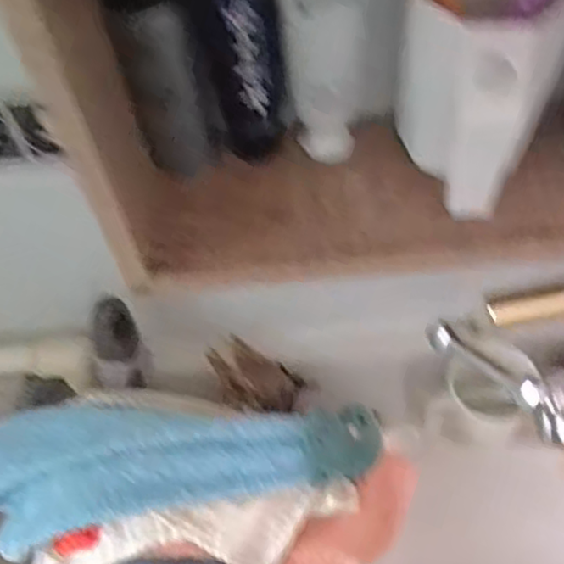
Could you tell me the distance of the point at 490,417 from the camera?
60.3cm

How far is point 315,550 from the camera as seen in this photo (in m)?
0.52

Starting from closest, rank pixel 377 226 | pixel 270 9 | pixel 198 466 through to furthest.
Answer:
1. pixel 270 9
2. pixel 377 226
3. pixel 198 466

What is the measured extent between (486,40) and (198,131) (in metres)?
0.17

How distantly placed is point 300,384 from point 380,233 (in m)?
0.26

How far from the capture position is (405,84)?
35.7 cm

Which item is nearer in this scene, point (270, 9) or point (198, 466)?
point (270, 9)

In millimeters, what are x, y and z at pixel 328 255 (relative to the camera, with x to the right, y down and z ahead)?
(25, -13, 361)

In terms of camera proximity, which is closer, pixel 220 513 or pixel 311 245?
pixel 311 245

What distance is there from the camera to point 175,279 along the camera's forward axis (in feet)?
1.20

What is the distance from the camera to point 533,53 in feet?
0.96

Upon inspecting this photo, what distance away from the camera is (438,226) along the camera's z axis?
374mm

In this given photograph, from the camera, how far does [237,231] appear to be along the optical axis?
1.227 feet

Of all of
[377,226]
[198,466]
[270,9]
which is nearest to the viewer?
[270,9]

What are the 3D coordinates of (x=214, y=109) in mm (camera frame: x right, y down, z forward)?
(-37, -95, 389)

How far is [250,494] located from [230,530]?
0.107 feet

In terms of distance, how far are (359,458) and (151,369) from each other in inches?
8.47

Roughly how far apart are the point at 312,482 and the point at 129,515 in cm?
14.0

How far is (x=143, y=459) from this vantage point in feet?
1.62

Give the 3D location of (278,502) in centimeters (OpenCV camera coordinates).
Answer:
(-0.3, 17.1, 50.6)

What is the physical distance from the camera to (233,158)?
403 mm

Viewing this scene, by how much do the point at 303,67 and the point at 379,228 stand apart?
92 millimetres
